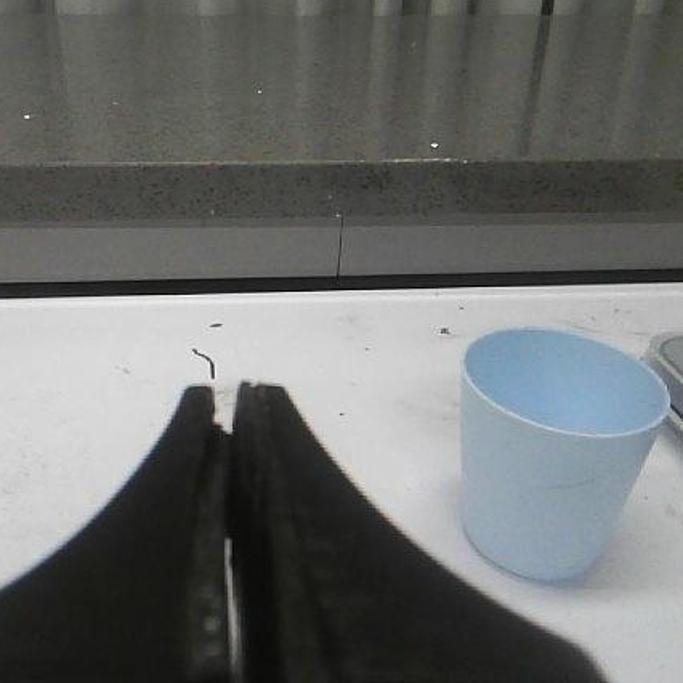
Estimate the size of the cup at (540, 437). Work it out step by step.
Real size ≈ 10.2 cm
Endpoints: (484, 557), (588, 338)
Size in pixels = √((588 - 484)² + (557 - 338)²) = 242 px
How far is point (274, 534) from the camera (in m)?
0.08
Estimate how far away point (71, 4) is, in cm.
109.3
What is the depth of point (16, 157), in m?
0.52
